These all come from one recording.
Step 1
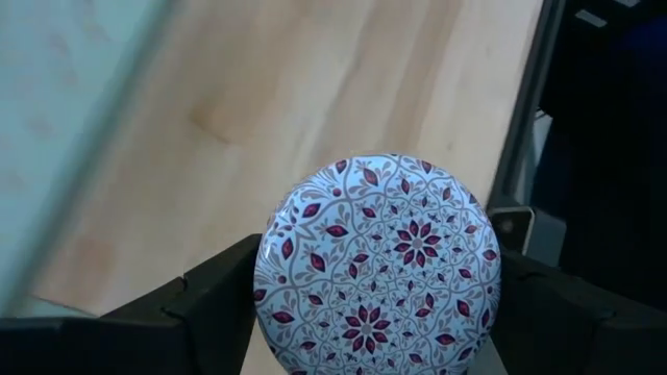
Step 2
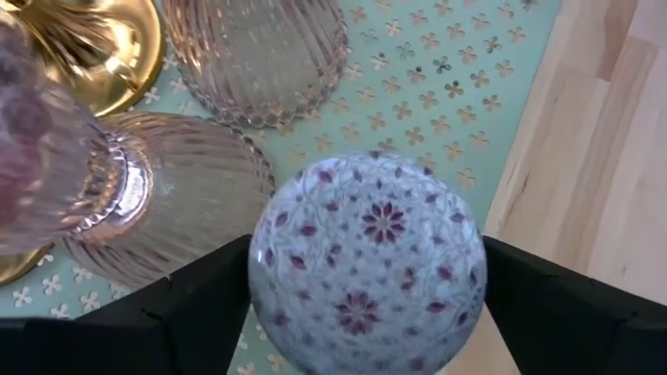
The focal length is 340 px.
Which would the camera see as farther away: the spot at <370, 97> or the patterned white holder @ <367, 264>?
the spot at <370, 97>
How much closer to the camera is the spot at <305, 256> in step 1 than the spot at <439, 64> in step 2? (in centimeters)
6.4cm
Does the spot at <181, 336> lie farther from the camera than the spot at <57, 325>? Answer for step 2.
yep
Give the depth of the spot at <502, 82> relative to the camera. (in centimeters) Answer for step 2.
14.3cm
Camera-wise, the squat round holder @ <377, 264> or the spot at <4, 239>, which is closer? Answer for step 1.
the squat round holder @ <377, 264>
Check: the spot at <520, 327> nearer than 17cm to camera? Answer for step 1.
yep
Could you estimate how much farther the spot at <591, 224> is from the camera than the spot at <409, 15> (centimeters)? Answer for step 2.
12.3cm
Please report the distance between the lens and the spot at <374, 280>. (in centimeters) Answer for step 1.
8.0cm
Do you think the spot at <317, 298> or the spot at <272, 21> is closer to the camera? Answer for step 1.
the spot at <317, 298>
